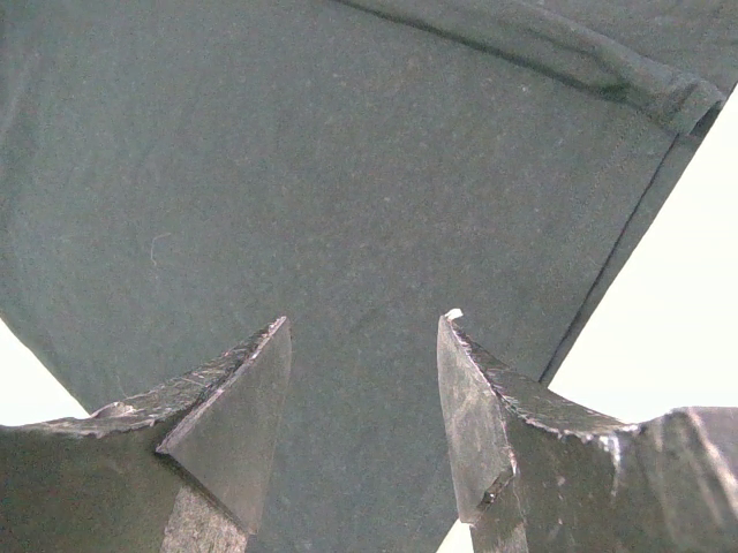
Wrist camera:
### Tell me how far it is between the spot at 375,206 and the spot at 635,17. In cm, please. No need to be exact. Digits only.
16

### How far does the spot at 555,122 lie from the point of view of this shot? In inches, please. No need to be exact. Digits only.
9

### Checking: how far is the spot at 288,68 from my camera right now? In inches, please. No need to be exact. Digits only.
11

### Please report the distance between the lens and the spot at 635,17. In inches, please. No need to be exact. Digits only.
9

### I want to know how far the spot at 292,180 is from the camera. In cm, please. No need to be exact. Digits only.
28

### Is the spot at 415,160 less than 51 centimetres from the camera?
yes

